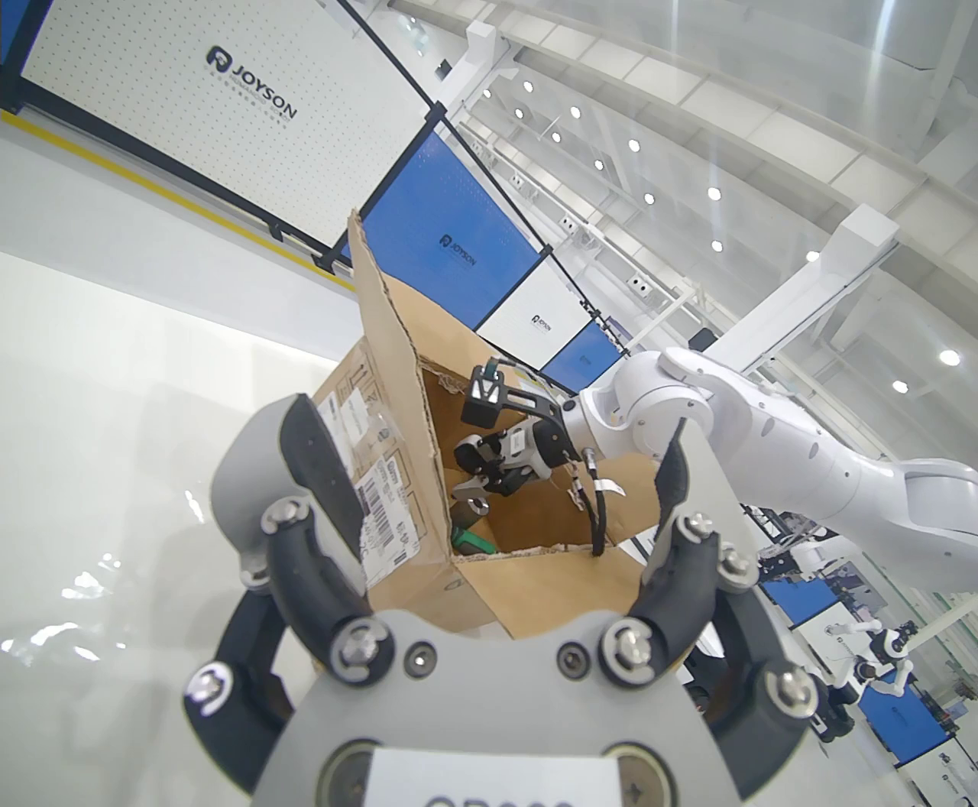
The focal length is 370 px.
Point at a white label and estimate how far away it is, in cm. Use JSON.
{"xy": [388, 539], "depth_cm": 25.5}
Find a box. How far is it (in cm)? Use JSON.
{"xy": [392, 399], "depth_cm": 27.9}
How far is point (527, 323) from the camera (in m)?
3.696
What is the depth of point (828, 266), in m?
5.516
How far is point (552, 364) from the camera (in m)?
4.480
